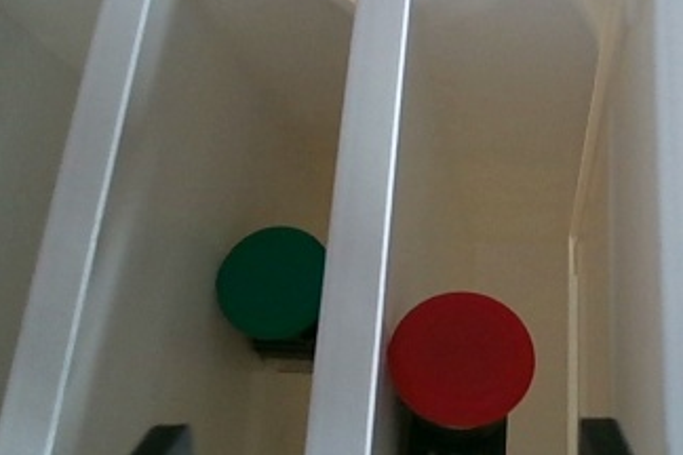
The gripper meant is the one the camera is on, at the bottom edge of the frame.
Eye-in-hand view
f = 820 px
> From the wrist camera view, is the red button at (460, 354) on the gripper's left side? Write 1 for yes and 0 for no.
0
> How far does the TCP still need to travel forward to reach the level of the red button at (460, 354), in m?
0.053
